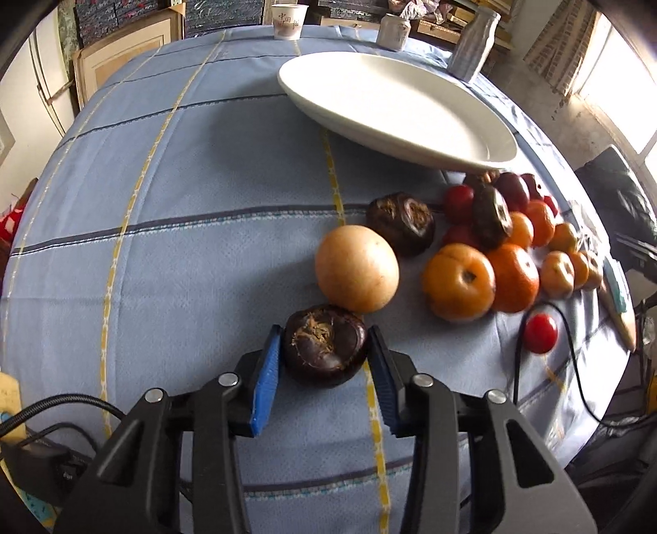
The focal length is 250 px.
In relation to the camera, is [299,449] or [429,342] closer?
[299,449]

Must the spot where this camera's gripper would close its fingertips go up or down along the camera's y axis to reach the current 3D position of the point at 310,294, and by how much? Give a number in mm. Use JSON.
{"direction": "up", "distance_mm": 22}

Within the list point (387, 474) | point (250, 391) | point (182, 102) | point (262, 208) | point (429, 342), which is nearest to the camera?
point (250, 391)

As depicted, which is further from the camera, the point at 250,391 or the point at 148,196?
the point at 148,196

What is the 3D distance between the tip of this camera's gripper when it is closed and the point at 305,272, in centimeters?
3.8

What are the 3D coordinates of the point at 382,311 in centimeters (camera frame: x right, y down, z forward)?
(3.3, 2.3, 14.0)

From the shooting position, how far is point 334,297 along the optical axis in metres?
0.117

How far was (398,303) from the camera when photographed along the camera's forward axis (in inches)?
5.64

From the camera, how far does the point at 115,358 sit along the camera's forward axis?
104 mm

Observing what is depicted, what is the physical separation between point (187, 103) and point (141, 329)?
244mm

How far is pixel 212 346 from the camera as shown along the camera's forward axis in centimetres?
11.9

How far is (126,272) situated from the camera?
0.126 m

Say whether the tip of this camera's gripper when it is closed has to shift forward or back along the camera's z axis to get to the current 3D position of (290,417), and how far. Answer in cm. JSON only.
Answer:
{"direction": "back", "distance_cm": 2.1}

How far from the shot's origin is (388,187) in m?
0.181

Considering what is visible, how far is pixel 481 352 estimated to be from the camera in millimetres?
136

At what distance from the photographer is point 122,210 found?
0.143 meters

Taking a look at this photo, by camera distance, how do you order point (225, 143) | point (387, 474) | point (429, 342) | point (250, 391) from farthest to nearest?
point (225, 143) > point (429, 342) > point (387, 474) > point (250, 391)

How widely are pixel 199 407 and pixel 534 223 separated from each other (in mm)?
247

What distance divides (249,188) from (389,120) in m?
0.149

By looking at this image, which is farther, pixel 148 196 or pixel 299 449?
pixel 148 196

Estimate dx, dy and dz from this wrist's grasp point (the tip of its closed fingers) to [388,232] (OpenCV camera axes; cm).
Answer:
(3.7, -5.7, 1.3)

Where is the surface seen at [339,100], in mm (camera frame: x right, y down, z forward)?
(15, -170, 211)

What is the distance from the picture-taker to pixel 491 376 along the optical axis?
0.130 m

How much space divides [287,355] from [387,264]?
6.0 cm

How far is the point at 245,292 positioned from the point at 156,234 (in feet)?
0.254

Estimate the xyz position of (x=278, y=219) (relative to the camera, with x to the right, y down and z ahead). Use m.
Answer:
(-0.029, -0.033, 0.156)

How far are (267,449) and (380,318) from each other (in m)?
0.094
